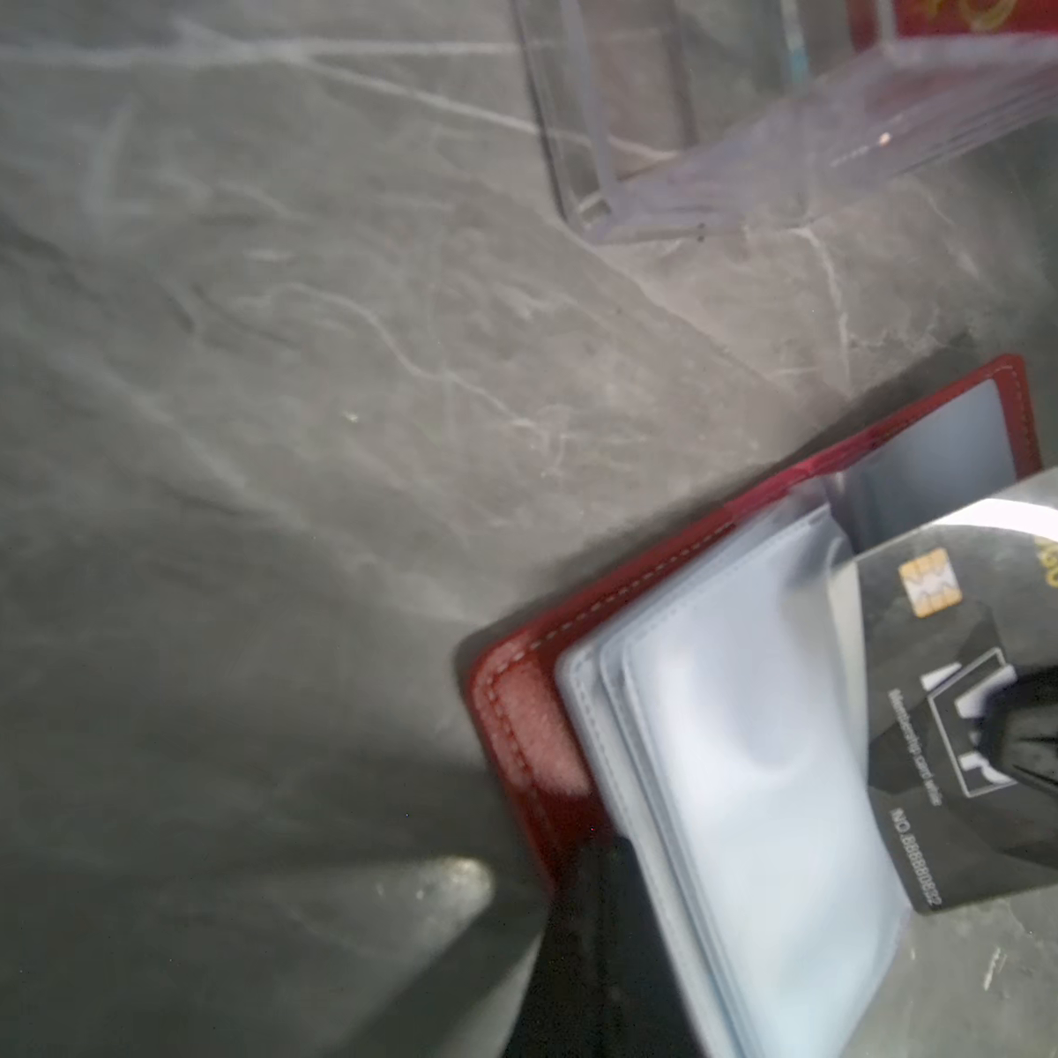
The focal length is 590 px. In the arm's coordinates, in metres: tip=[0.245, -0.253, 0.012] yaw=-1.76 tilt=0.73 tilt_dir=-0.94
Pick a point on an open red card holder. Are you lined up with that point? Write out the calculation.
Open red card holder: pixel (525, 724)
Spot straight below the gripper: (581, 856)
Gap right in the image ≈ -0.013 m
Gap up in the image ≈ 0.023 m
Image right, in the arm's axes = (cos(yaw), sin(yaw)) = (cos(-1.76), sin(-1.76)) = (-0.188, -0.982)
Image up, in the arm's axes = (-sin(yaw), cos(yaw)) = (0.982, -0.188)
Move = gap right × image right + gap up × image up = -0.013 × (-0.188, -0.982) + 0.023 × (0.982, -0.188) = (0.025, 0.008) m
New position = tip + move = (0.245, -0.253) + (0.025, 0.008) = (0.270, -0.245) m
Distance to move = √(0.025² + 0.008²) = 0.026 m
Lined up (within 0.02 m)? 0.026 ≥ 0.02, so no
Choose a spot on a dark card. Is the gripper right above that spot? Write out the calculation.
Dark card: pixel (957, 642)
Spot straight below the gripper: (581, 856)
Gap right in the image ≈ 0.072 m
Gap up in the image ≈ 0.031 m
Image right, in the arm's axes = (cos(yaw), sin(yaw)) = (cos(-1.76), sin(-1.76)) = (-0.188, -0.982)
Image up, in the arm's axes = (-sin(yaw), cos(yaw)) = (0.982, -0.188)
Move = gap right × image right + gap up × image up = 0.072 × (-0.188, -0.982) + 0.031 × (0.982, -0.188) = (0.017, -0.077) m
New position = tip + move = (0.245, -0.253) + (0.017, -0.077) = (0.262, -0.330) m
Distance to move = √(0.017² + (-0.077)²) = 0.079 m
Lined up (within 0.02 m)? 0.079 ≥ 0.02, so no
